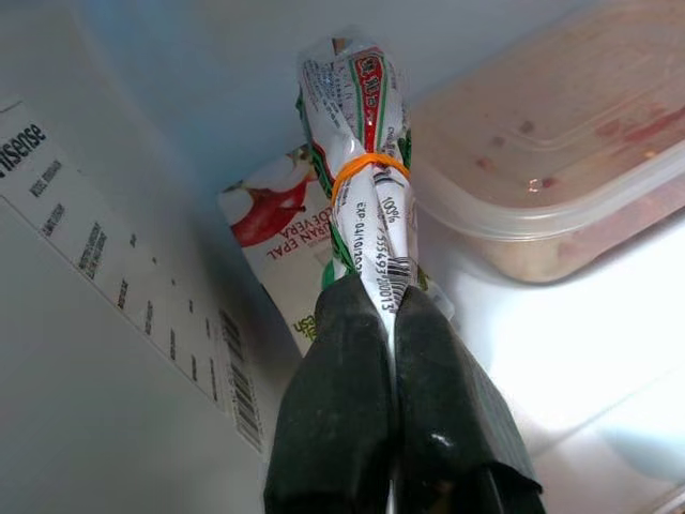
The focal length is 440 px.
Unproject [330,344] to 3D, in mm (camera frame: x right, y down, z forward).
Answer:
(-2, 13, 68)

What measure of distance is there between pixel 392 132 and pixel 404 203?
0.028 m

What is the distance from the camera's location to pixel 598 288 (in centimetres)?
20.3

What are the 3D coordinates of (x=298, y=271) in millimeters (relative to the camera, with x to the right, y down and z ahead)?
(-21, 6, 190)

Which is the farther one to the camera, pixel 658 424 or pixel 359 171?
pixel 658 424

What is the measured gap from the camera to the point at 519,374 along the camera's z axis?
19.0cm

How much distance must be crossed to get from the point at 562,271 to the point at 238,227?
15.5 cm

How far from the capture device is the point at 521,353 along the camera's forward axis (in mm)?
195

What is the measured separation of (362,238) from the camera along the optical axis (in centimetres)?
9.6

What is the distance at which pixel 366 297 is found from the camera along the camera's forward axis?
82 mm

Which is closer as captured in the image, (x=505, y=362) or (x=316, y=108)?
(x=316, y=108)

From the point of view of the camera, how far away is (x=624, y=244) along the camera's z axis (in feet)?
0.692

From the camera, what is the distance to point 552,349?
193 mm

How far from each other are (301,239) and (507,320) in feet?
0.344

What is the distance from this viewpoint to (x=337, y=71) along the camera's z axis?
13.7cm

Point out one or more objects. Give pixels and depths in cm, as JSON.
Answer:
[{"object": "twisted packet", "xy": [364, 193], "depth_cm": 10.7}, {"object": "carton", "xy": [280, 230], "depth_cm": 20.9}]

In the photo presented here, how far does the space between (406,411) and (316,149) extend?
0.089 meters

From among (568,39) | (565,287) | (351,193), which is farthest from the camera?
(568,39)
